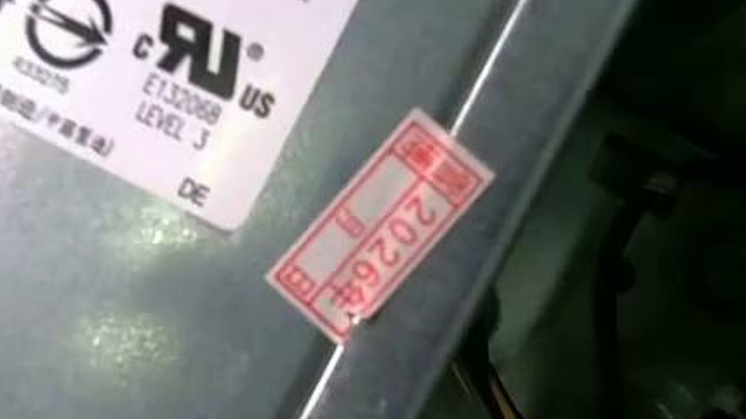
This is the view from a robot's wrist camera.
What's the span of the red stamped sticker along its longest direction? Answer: approx. 15 millimetres
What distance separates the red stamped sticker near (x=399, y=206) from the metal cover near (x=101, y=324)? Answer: approx. 21 millimetres
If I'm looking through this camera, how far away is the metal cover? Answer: approx. 46 millimetres
